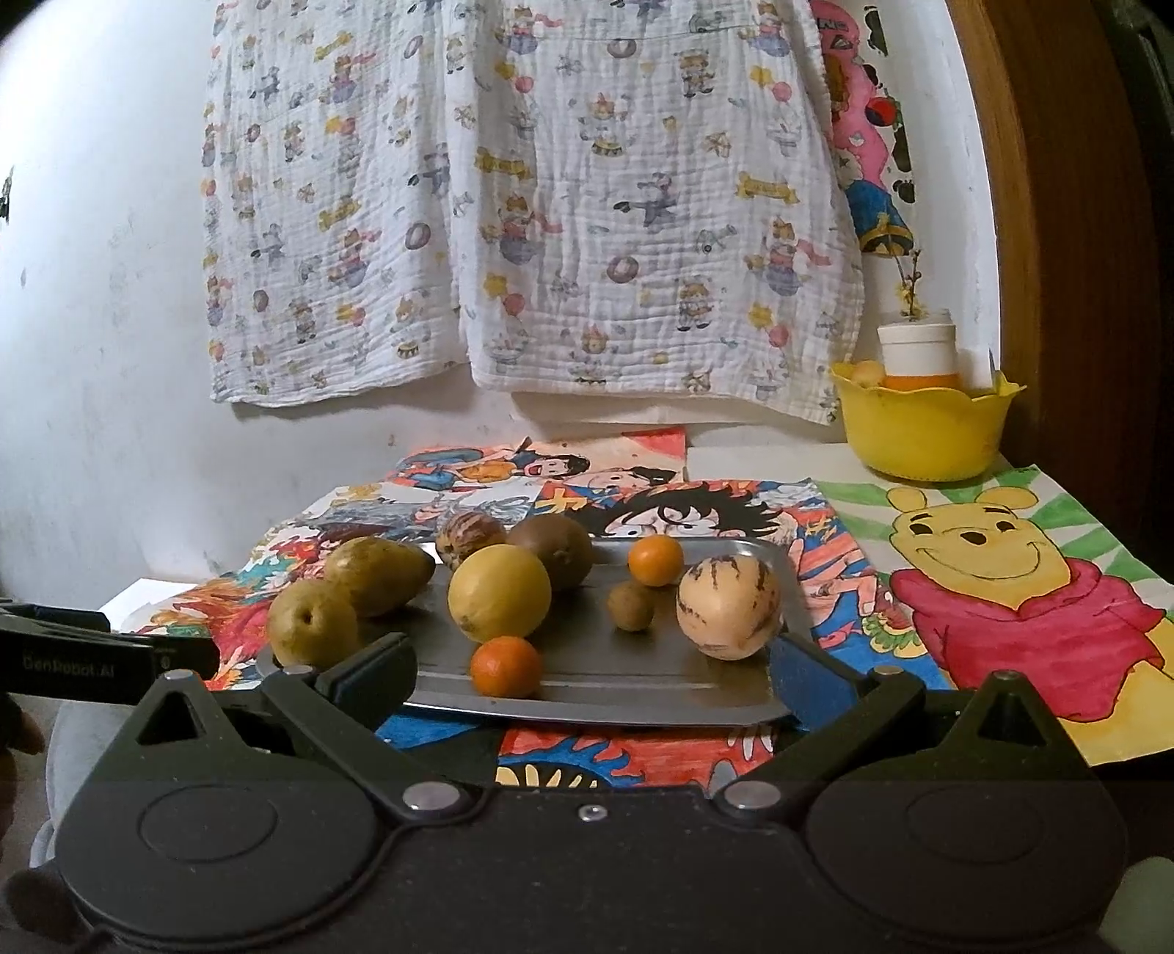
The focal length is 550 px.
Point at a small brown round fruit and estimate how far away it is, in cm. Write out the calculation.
Position in the image: (629, 604)
Edge pixels: (623, 583), (638, 631)
Size in the image = √((638 - 623)² + (631 - 583)²) = 50 px
Real size ≈ 2.8 cm
Distance = focal length · real size / size in the image = 550 · 2.8 / 50 = 30.8 cm
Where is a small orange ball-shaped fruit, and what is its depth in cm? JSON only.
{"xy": [503, 667], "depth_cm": 24.1}
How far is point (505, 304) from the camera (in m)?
0.59
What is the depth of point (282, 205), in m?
0.64
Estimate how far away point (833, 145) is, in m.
0.49
